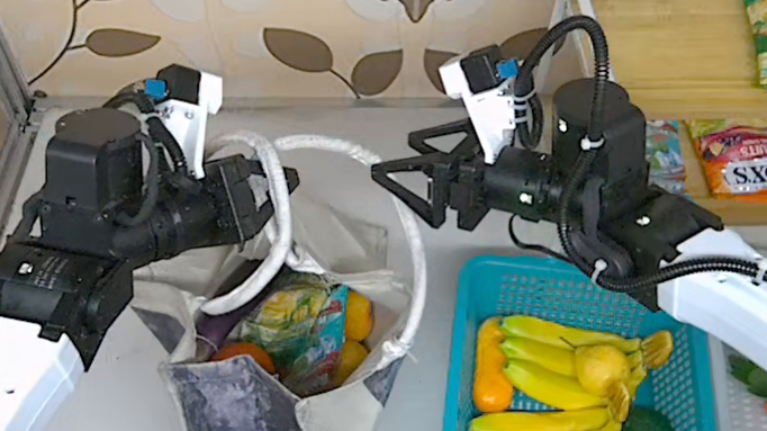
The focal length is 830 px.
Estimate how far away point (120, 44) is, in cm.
119.2
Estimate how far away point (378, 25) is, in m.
1.160
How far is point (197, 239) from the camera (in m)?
0.634
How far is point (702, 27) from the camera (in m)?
0.841
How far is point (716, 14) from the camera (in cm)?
84.9
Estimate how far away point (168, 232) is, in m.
0.612
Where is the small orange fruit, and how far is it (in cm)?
(494, 389), 89.8 cm
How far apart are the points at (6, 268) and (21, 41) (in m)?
0.757
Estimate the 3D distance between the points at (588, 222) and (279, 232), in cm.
25.1
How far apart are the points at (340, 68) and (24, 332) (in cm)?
78.6
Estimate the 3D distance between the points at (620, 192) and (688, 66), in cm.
23.5
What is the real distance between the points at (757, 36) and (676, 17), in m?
0.080
